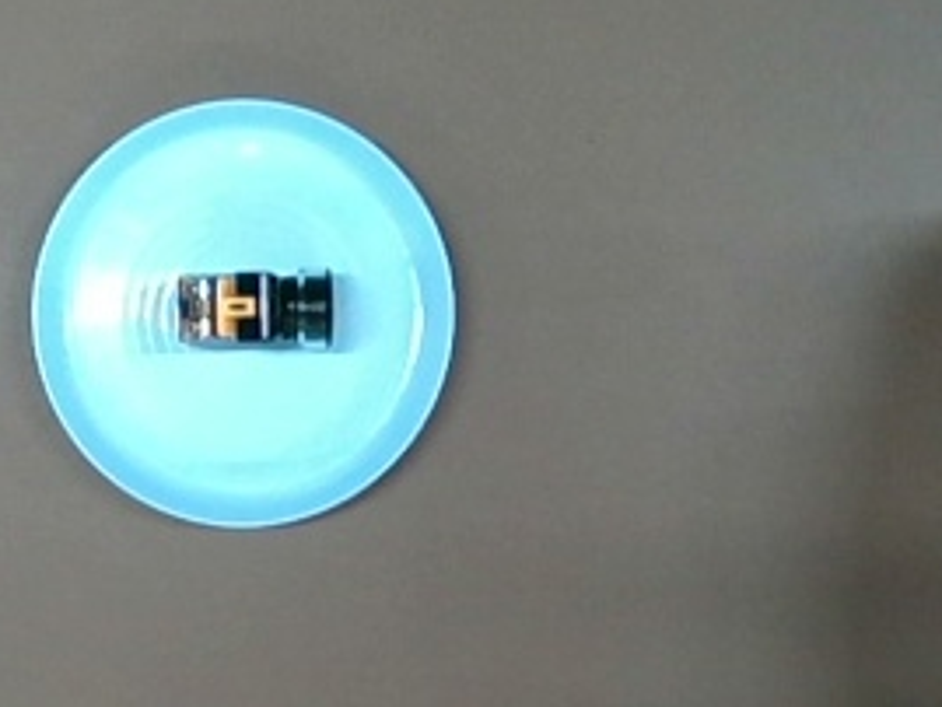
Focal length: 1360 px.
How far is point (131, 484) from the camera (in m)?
0.611
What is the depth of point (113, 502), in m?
0.626
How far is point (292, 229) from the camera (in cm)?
60.0
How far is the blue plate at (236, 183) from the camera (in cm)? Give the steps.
Physical size ~ 18.6 cm
Edge pixels: (93, 464), (393, 165)
Size in the image = sqrt((393 - 93)**2 + (464 - 165)**2) = 424 px
Distance from the camera = focal length * physical size / size in the image = 1360 * 18.6 / 424 = 59.7 cm
